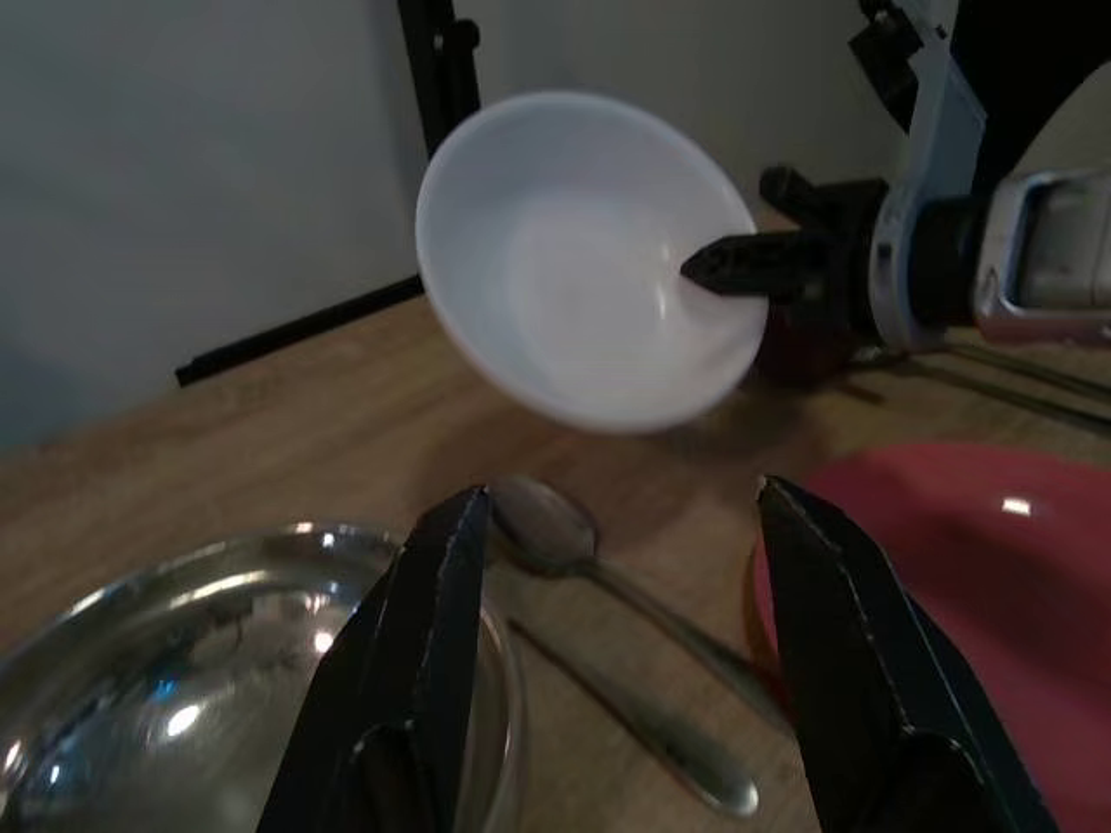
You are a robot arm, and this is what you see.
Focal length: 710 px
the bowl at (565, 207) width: 154 millimeters
